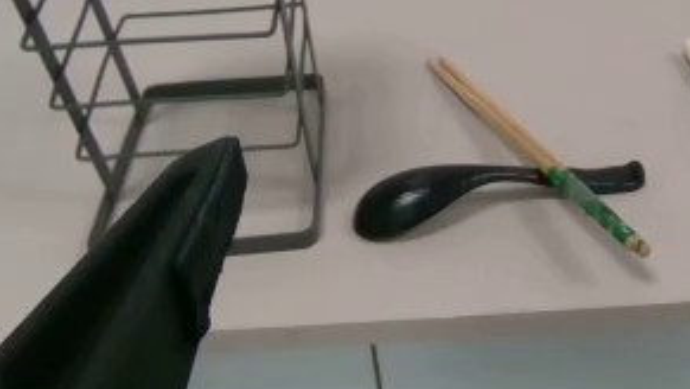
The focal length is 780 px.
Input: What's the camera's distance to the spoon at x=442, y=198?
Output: 409 millimeters
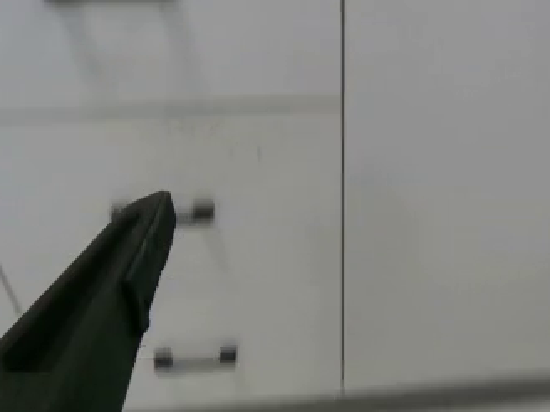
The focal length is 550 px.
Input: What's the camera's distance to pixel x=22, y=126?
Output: 545 millimeters
